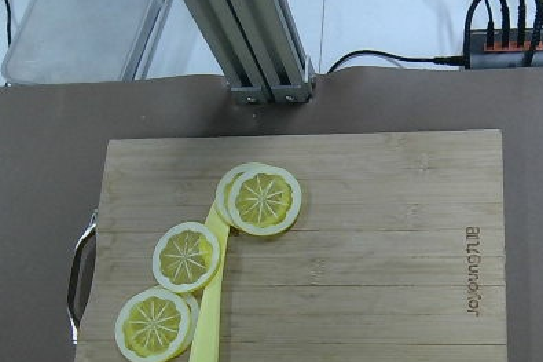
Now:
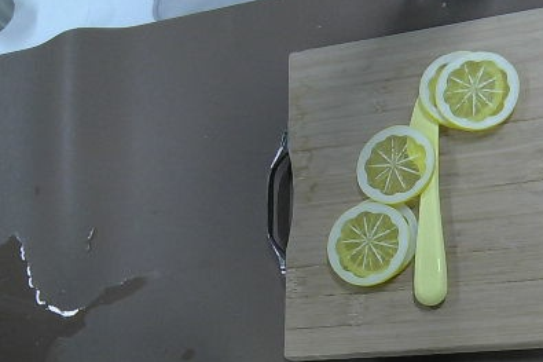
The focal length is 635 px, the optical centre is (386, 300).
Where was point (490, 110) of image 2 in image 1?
[273, 219]
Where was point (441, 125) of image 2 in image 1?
[232, 227]
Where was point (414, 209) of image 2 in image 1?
[198, 299]
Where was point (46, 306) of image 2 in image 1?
out of view
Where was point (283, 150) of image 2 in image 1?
[92, 229]
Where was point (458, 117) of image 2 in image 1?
[245, 222]
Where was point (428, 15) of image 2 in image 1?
[238, 123]
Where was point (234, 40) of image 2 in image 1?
[63, 117]
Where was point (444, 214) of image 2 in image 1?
[224, 306]
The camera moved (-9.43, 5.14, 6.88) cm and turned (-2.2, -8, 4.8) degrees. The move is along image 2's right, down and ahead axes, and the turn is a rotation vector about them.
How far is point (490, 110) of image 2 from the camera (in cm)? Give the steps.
Same point in image 1: (273, 219)
Lens distortion: small
Corrected for the turn = (273, 219) rotated by (2.2, 8, -4.8) degrees = (355, 202)
Shift in x = 355 − 490 = -135 px
Pixels from centre = 355 − 386 = -31 px
Depth = (focal length × move right − pixels from centre × move ahead) ÷ shift = (635 × (-9.43) − (-31) × 6.88) ÷ (-135) = (-5988.05 − (-213.28)) ÷ (-135) = -5774.77 ÷ (-135) = 42.8 cm
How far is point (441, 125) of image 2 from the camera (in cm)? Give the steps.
Same point in image 1: (232, 227)
Lens distortion: small
Corrected for the turn = (232, 227) rotated by (2.2, 8, -4.8) degrees = (316, 213)
Shift in x = 316 − 441 = -125 px
Pixels from centre = 316 − 386 = -70 px
Depth = (focal length × move right − pixels from centre × move ahead) ÷ shift = (635 × (-9.43) − (-70) × 6.88) ÷ (-125) = (-5988.05 − (-481.6)) ÷ (-125) = -5506.45 ÷ (-125) = 44.1 cm
